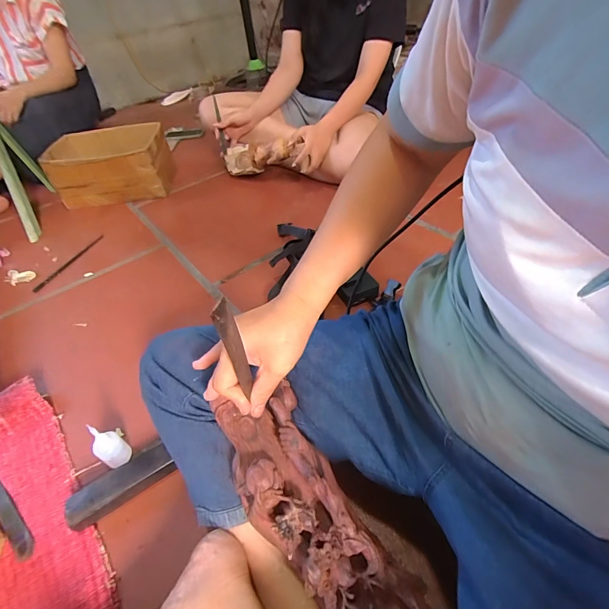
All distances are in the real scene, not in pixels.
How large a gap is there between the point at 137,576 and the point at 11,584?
15.5cm

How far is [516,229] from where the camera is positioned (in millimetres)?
197

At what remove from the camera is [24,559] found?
0.447 m

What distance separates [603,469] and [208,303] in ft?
2.197

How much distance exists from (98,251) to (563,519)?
1.012 meters

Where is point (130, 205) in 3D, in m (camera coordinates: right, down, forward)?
(-0.532, -0.303, 1.085)

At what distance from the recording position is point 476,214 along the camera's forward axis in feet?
0.748

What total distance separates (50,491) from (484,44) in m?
0.680

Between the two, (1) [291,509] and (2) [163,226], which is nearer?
(1) [291,509]

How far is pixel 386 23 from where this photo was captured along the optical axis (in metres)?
1.042

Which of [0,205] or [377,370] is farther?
[0,205]

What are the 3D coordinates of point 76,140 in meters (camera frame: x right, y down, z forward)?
(-0.708, -0.509, 1.102)

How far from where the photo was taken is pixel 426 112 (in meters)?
0.275

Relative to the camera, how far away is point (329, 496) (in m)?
0.323

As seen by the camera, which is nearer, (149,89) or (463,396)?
(463,396)

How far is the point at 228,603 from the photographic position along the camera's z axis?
317 millimetres

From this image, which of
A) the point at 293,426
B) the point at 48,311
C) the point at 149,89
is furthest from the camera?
the point at 149,89

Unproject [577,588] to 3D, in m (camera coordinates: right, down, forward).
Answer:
(0.182, 0.189, 0.237)

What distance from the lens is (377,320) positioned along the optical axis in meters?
0.436

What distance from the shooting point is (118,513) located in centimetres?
47.5

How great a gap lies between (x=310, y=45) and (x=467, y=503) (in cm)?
128.5

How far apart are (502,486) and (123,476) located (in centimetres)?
45.8

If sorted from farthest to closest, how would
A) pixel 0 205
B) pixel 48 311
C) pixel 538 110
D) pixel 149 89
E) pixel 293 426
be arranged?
pixel 149 89
pixel 0 205
pixel 48 311
pixel 293 426
pixel 538 110
